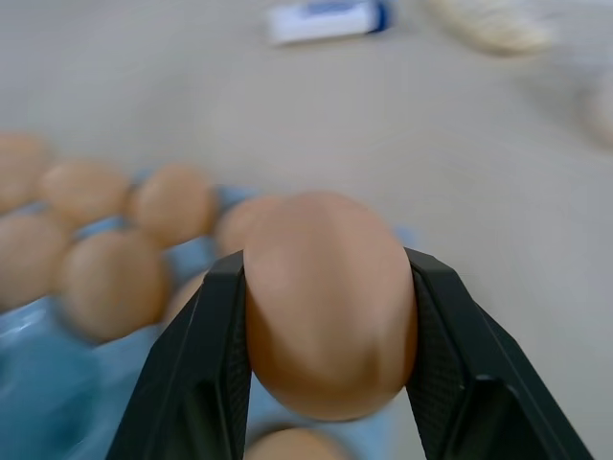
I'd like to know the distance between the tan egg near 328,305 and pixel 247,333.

1.7 centimetres.

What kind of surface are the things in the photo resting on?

They are on a plain, pale grey surface.

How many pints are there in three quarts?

Six pints.

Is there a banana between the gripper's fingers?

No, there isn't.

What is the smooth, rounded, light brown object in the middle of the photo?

Egg

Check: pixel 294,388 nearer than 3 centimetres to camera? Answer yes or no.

No.

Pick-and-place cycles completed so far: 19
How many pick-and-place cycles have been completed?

19 pick-and-place cycles have been completed.

